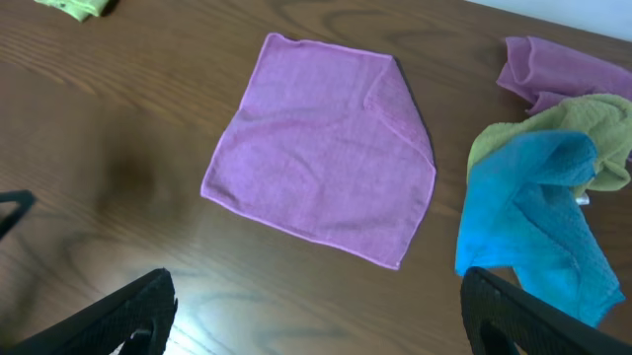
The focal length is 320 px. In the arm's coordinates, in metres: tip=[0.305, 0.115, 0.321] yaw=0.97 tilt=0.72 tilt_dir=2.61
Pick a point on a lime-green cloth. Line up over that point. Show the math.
Lime-green cloth: at (595, 114)
Spot straight below the gripper: (328, 277)
Gap right in the image ≈ 0.317 m
Gap up in the image ≈ 0.187 m
Image right, in the arm's axes = (cos(yaw), sin(yaw)) = (cos(0.97), sin(0.97)) = (0.565, 0.825)
Image up, in the arm's axes = (-sin(yaw), cos(yaw)) = (-0.825, 0.565)
Move = gap right × image right + gap up × image up = 0.317 × (0.565, 0.825) + 0.187 × (-0.825, 0.565) = (0.025, 0.367) m
Goal = tip + move = (0.305, 0.115) + (0.025, 0.367) = (0.330, 0.482) m
Distance to move = √(0.025² + 0.367²) = 0.368 m
Already lined up (within 0.02 m)? 0.368 ≥ 0.02, so no
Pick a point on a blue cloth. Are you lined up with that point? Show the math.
Blue cloth: at (525, 233)
Spot straight below the gripper: (328, 277)
Gap right in the image ≈ 0.231 m
Gap up in the image ≈ 0.052 m
Image right, in the arm's axes = (cos(yaw), sin(yaw)) = (cos(0.97), sin(0.97)) = (0.565, 0.825)
Image up, in the arm's axes = (-sin(yaw), cos(yaw)) = (-0.825, 0.565)
Move = gap right × image right + gap up × image up = 0.231 × (0.565, 0.825) + 0.052 × (-0.825, 0.565) = (0.088, 0.220) m
Goal = tip + move = (0.305, 0.115) + (0.088, 0.220) = (0.393, 0.335) m
Distance to move = √(0.088² + 0.220²) = 0.237 m
Lined up (within 0.02 m)? 0.237 ≥ 0.02, so no
